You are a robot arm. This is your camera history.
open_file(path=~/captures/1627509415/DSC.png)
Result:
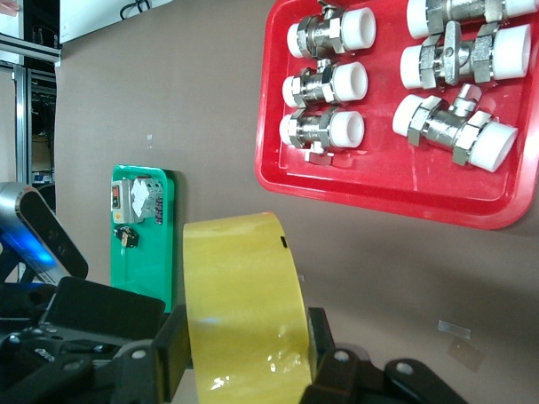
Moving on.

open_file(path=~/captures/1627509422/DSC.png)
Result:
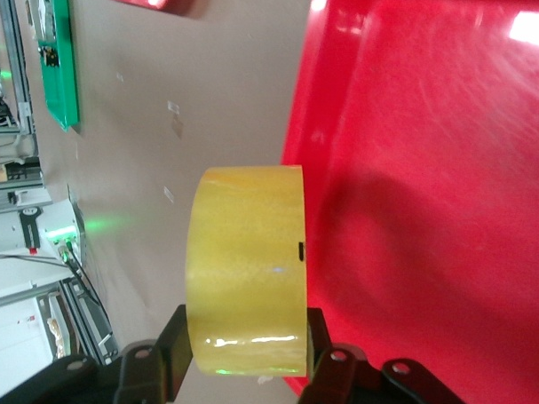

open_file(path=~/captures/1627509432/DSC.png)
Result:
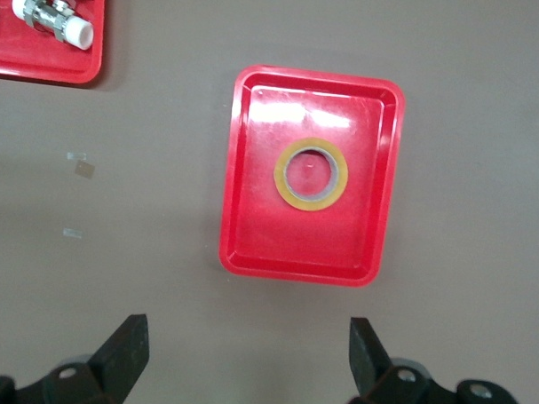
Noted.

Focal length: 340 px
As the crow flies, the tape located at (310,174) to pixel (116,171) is 13 inches.
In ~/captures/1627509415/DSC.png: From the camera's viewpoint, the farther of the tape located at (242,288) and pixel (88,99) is pixel (88,99).
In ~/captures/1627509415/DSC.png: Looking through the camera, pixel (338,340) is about 18 inches away.
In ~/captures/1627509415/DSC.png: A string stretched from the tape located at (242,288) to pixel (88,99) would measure 42 inches.
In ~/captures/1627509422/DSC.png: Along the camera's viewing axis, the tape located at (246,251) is 5 inches out.
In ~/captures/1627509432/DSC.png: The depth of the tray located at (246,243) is 23 inches.
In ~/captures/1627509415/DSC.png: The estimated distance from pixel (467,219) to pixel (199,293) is 11 inches.
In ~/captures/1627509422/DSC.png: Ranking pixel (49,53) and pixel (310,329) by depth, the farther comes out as pixel (49,53).
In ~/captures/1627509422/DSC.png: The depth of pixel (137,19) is 19 inches.
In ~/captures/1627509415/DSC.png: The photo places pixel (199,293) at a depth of 6 inches.
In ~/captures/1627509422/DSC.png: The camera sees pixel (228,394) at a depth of 19 inches.
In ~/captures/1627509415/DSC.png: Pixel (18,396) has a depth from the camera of 4 inches.
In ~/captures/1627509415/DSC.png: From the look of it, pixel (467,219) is 12 inches from the camera.
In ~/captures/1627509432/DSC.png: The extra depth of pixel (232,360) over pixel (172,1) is 3 inches.
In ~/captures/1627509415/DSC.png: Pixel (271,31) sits 18 inches from the camera.
